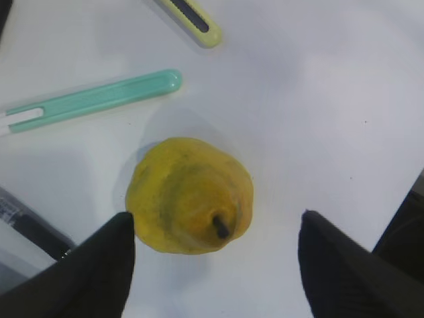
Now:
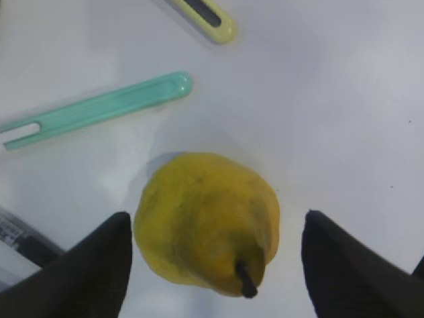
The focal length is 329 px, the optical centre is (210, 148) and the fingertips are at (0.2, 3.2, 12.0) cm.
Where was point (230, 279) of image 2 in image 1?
[207, 228]
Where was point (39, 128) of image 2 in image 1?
[43, 113]
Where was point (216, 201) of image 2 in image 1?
[198, 172]
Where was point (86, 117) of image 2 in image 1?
[86, 104]
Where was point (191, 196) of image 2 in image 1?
[177, 167]
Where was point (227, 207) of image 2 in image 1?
[208, 176]
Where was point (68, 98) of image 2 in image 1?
[70, 88]
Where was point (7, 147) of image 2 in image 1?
[12, 129]
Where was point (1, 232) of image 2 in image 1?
[0, 209]
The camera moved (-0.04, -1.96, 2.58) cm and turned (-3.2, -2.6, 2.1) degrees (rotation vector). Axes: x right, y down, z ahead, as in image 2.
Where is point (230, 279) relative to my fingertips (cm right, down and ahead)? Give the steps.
In image 1: (207, 228)
Lens distortion: small
Without the rotation = (207, 228) rotated by (3.2, 2.6, -2.1) degrees = (224, 209)
Shift in y = 209 - 279 = -70 px
Pixels from centre = 209 - 148 = 61 px
Depth = (focal length * move down - pixels from centre * move ahead) / shift = (329 * (-1.96) - 61 * 2.58) / (-70) = (-644.84 - 157.38) / (-70) = -802.22 / (-70) = 11.5 cm
Right of the camera = (x - centre x) * depth / focal length = (230 - 210) * 11.5 / 329 = 0.7 cm
Down from the camera = (y - centre y) * depth / focal length = (279 - 148) * 11.5 / 329 = 4.6 cm
Offset = (right, down, depth) - fingertips = (0.7, 4.6, 11.5) - (0.2, 3.2, 12.0) = (0.5, 1.4, -0.5) cm
Is that point where the fingertips would close? maybe
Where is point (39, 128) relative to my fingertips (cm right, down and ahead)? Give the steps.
In image 1: (43, 113)
Lens distortion: small
Without the rotation = (43, 113) rotated by (3.2, 2.6, -2.1) degrees = (59, 101)
Shift in y = 101 - 128 = -27 px
Pixels from centre = 101 - 148 = -47 px
Depth = (focal length * move down - pixels from centre * move ahead) / shift = (329 * (-1.96) - (-47) * 2.58) / (-27) = (-644.84 - (-121.26)) / (-27) = -523.58 / (-27) = 19.4 cm
Right of the camera = (x - centre x) * depth / focal length = (39 - 210) * 19.4 / 329 = -10.1 cm
Down from the camera = (y - centre y) * depth / focal length = (128 - 148) * 19.4 / 329 = -1.2 cm
Offset = (right, down, depth) - fingertips = (-10.1, -1.2, 19.4) - (0.2, 3.2, 12.0) = (-10.3, -4.4, 7.4) cm
Is that point where the fingertips would close? no
